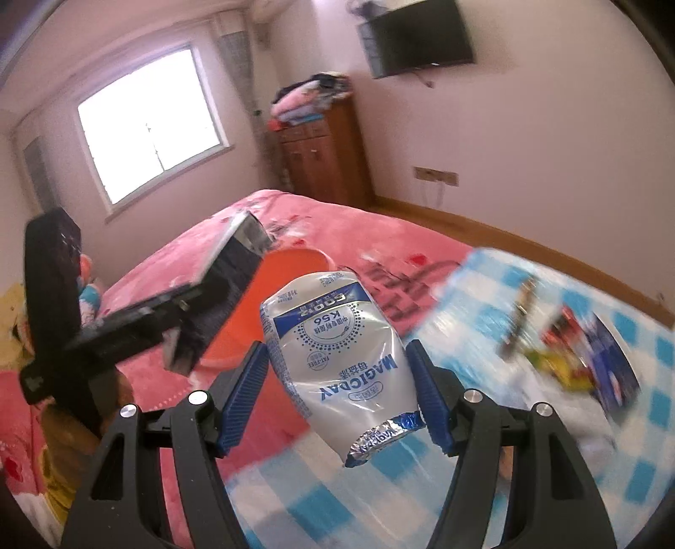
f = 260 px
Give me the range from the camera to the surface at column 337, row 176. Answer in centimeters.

194.7 cm

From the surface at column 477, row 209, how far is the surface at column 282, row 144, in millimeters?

1895 mm

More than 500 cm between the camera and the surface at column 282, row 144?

no

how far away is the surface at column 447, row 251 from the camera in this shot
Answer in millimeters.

651 mm

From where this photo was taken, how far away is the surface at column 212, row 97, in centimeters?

194.0 cm

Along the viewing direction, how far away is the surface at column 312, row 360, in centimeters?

10.3 cm

